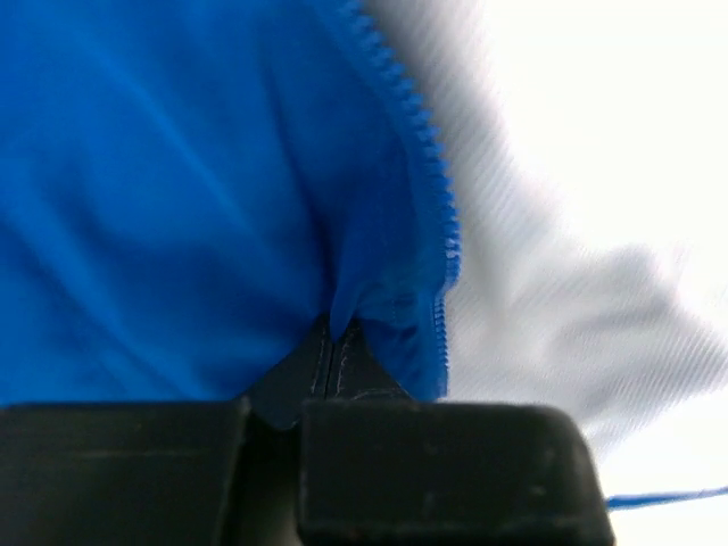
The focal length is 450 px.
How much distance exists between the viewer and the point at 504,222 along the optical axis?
13.2cm

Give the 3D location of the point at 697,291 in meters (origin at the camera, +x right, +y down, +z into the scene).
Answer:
(0.117, 0.005, 0.150)

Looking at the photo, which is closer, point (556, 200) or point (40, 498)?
point (40, 498)

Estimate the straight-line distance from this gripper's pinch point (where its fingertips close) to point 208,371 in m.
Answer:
0.053

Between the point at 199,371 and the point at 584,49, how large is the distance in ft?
0.508

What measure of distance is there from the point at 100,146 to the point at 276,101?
5.3 centimetres

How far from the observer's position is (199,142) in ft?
0.412

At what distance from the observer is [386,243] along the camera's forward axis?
0.131 meters

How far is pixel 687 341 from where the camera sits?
0.537 ft

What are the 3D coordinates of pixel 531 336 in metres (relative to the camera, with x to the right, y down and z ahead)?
(0.063, 0.021, 0.159)

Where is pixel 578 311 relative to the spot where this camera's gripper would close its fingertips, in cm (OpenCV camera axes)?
(8.2, -0.5, 0.4)

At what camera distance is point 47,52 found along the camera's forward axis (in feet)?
0.376

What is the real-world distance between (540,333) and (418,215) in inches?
2.75

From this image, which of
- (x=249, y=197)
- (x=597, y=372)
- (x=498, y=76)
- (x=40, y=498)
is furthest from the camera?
(x=597, y=372)

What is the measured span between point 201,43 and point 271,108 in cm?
2.3

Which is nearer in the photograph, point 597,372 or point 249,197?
point 249,197

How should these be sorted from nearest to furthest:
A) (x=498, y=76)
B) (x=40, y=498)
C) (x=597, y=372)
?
(x=40, y=498), (x=498, y=76), (x=597, y=372)

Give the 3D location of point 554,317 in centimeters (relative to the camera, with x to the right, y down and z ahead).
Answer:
(6.9, 1.4, 15.4)

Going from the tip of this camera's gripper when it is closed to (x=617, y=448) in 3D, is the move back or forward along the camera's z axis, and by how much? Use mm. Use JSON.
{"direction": "forward", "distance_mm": 56}

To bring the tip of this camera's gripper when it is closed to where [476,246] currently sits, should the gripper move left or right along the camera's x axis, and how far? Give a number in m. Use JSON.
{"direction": "right", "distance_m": 0.042}

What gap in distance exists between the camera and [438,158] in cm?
11.8

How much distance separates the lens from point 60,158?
12.9 centimetres

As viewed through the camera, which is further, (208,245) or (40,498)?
(208,245)

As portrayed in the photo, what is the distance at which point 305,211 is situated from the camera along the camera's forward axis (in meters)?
0.135

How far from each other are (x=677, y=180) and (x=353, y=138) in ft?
0.310

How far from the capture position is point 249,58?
11.5 cm
